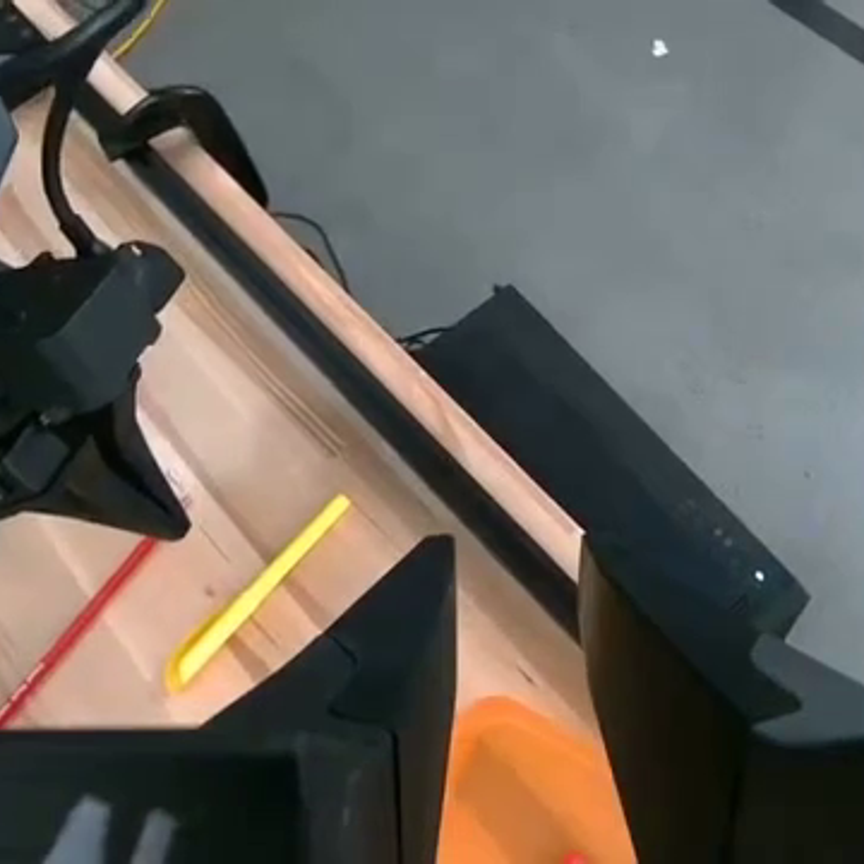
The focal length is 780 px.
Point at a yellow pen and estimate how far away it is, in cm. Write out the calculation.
Position in the image: (202, 646)
Endpoints: (166, 683), (349, 500)
Apparent size = √((349 - 166)² + (683 - 500)²) = 259 px
Actual size ≈ 13.9 cm
Distance = focal length · actual size / apparent size = 780 · 13.9 / 259 = 41.9 cm
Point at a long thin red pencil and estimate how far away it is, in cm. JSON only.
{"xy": [10, 709], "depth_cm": 42.1}
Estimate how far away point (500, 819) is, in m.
0.384
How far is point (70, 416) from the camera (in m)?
0.327
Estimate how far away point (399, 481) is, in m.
0.450
